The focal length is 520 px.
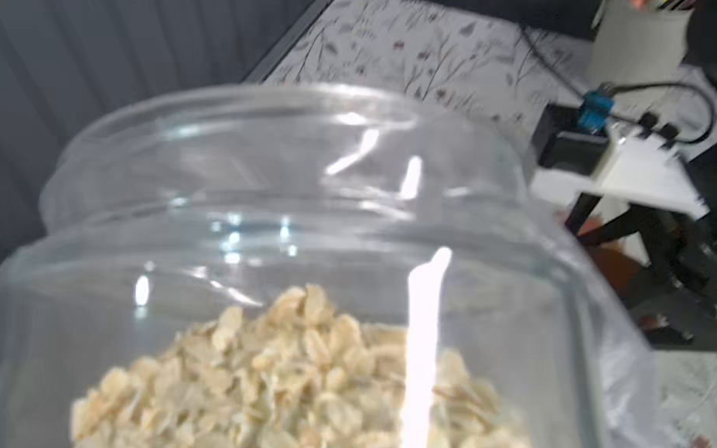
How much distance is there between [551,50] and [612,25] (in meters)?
0.108

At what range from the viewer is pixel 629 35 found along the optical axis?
62.2 cm

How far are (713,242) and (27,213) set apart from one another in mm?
549

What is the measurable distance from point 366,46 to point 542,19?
0.838 ft

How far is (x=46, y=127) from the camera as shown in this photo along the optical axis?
0.463 m

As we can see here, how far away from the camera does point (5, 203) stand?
1.490 feet

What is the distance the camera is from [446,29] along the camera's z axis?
76.6cm

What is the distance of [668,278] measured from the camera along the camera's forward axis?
1.036ft

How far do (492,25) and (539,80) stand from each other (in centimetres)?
12.1

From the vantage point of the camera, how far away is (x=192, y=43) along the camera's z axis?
1.980ft

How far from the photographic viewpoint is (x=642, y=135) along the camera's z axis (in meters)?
0.343

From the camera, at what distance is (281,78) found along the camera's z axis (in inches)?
27.99

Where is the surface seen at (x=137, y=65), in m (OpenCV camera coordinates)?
(-0.245, -0.164, 0.537)

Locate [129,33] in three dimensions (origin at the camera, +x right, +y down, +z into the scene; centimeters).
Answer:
(-24.3, -18.9, 51.2)

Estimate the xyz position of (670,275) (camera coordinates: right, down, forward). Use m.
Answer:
(0.167, 0.025, 0.316)

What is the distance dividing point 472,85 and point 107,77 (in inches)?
17.74

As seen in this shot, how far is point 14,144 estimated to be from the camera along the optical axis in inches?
17.28
